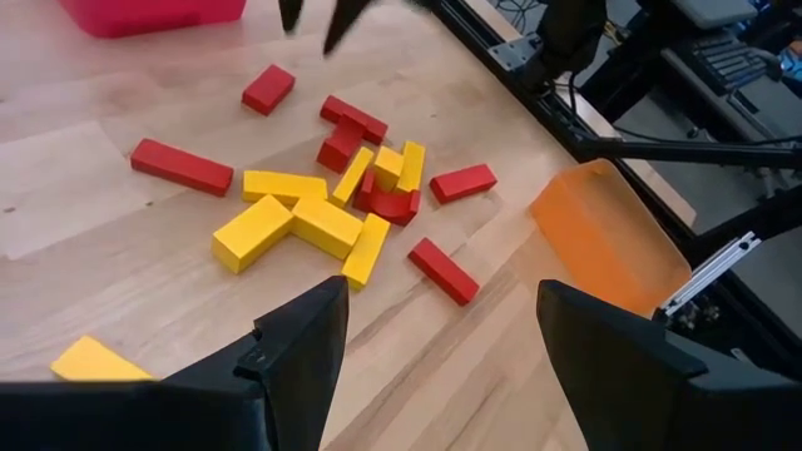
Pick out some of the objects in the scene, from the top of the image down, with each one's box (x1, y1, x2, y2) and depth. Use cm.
- black keyboard: [675, 33, 767, 95], 101.1 cm
- red block: [242, 65, 294, 115], 41.5 cm
- red block: [320, 95, 388, 145], 44.9 cm
- red block: [317, 114, 365, 173], 41.3 cm
- red block: [130, 139, 233, 197], 33.2 cm
- yellow block: [396, 140, 426, 193], 44.1 cm
- yellow block: [375, 147, 404, 192], 42.0 cm
- yellow block: [330, 148, 373, 208], 38.4 cm
- orange plastic bin: [531, 159, 692, 316], 45.0 cm
- red block: [430, 164, 496, 204], 46.3 cm
- red block: [353, 168, 376, 213], 40.2 cm
- yellow block: [242, 170, 327, 207], 37.1 cm
- red block: [370, 187, 420, 227], 42.0 cm
- yellow block: [212, 195, 293, 273], 31.4 cm
- yellow block: [292, 198, 362, 259], 35.2 cm
- yellow block: [341, 213, 390, 291], 36.1 cm
- red block: [409, 238, 479, 306], 40.1 cm
- yellow block: [50, 336, 153, 381], 25.2 cm

